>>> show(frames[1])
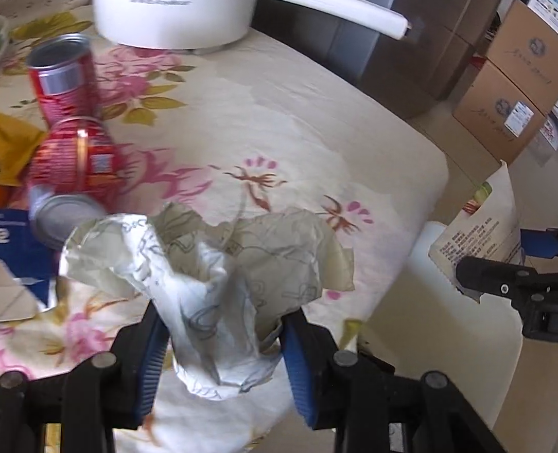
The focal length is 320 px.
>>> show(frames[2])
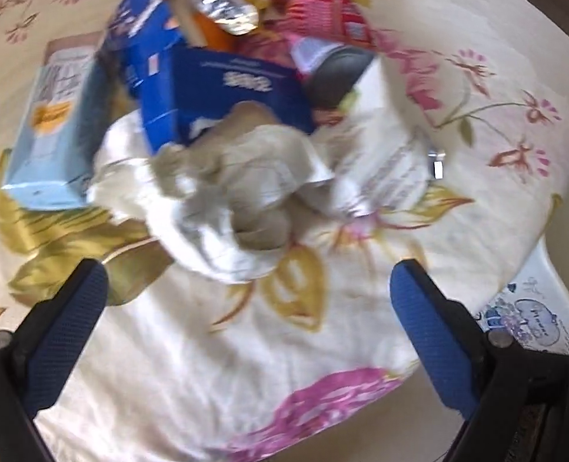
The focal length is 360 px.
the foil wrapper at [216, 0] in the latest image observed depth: 7 inches
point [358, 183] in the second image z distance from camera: 7 inches
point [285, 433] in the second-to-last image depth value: 16 inches
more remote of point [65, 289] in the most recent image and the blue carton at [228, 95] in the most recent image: the blue carton at [228, 95] in the most recent image
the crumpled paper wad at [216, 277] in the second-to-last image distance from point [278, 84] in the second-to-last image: 12 inches
